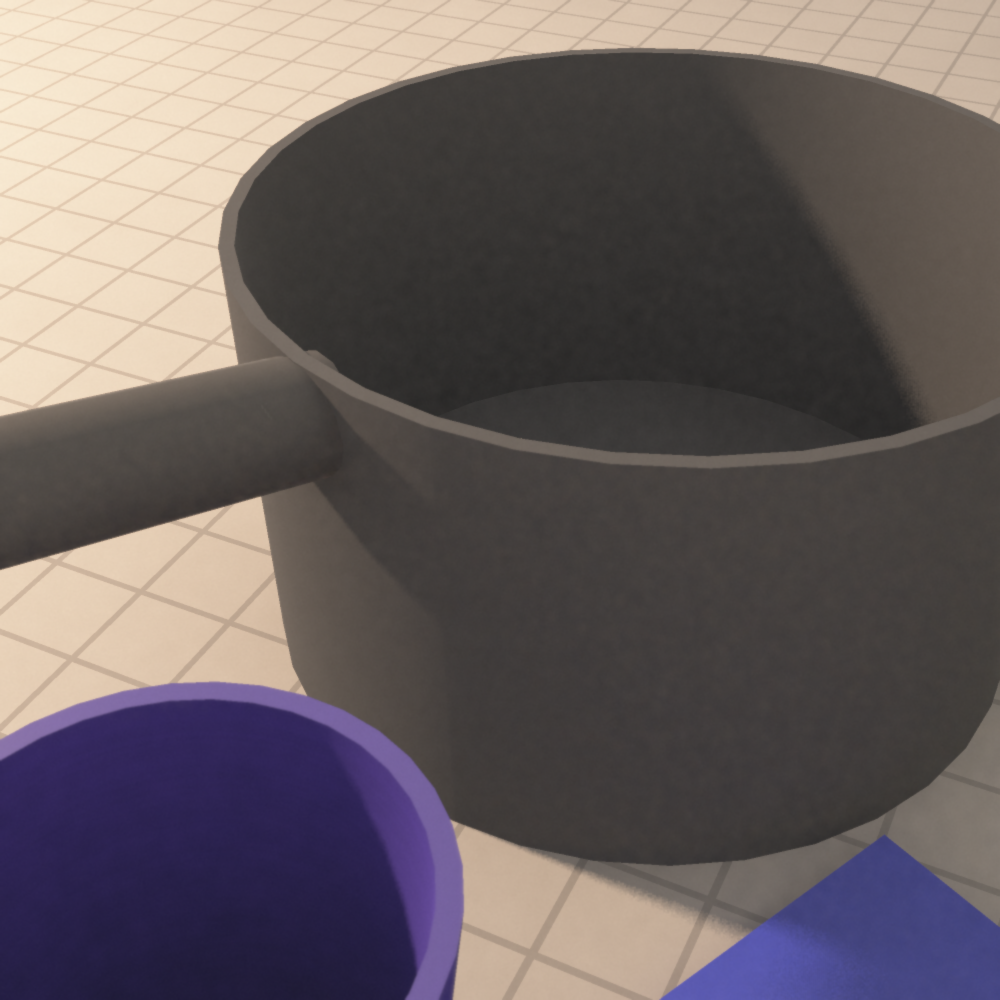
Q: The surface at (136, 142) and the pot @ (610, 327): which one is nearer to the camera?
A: the pot @ (610, 327)
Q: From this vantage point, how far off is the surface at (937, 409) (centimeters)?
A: about 34.9 centimetres
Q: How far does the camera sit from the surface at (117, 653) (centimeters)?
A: about 32.2 centimetres
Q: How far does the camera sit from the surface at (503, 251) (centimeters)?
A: about 37.0 centimetres
